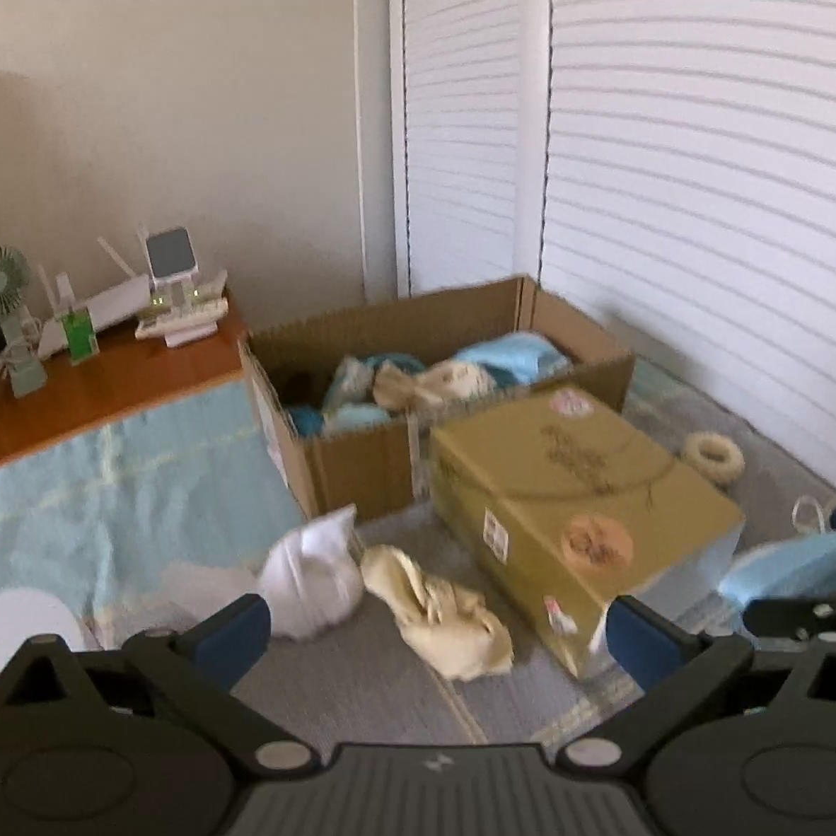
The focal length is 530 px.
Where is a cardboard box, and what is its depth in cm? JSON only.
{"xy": [568, 502], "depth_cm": 21.3}
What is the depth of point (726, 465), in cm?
28.6
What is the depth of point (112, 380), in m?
0.557
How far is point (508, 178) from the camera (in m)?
0.583
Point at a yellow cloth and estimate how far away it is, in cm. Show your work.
Pixel: (445, 624)
Edges: (372, 547), (498, 673)
Size in pixels = √((498 - 372)² + (673 - 547)²) = 178 px
Physical size ≈ 7.7 cm
Depth = focal length · physical size / size in pixels = 530 · 7.7 / 178 = 22.9 cm
